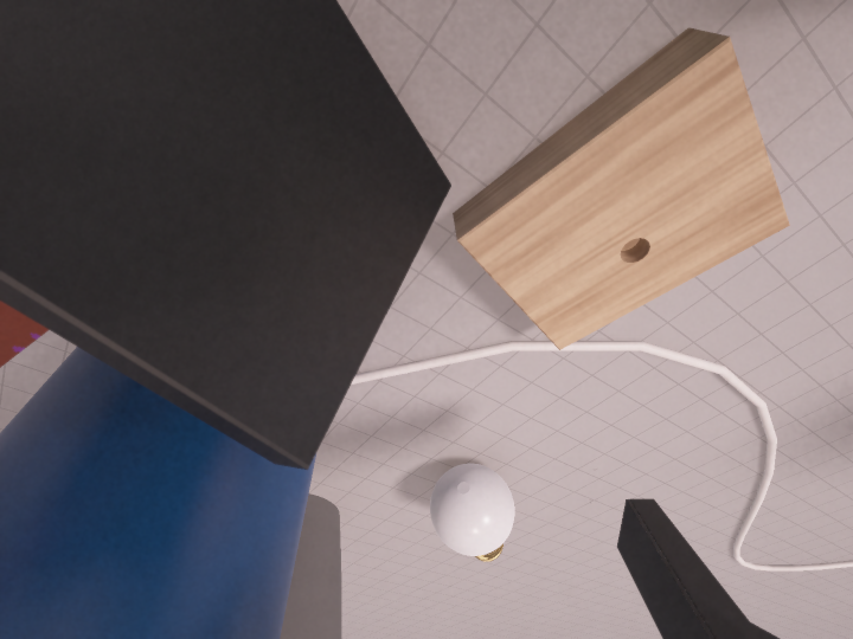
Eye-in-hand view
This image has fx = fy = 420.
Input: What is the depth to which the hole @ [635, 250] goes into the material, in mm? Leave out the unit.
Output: 6
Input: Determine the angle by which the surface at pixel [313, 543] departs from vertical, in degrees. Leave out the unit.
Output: 9
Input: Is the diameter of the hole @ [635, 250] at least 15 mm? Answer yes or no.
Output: no
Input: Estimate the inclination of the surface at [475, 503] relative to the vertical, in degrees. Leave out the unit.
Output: 20
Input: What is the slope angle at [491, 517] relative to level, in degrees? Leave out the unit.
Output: 54
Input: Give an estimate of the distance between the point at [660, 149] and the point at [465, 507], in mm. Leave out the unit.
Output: 135
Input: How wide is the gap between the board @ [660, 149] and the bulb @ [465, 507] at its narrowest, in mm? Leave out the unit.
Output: 73
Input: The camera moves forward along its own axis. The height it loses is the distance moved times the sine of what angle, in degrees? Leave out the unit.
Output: 50
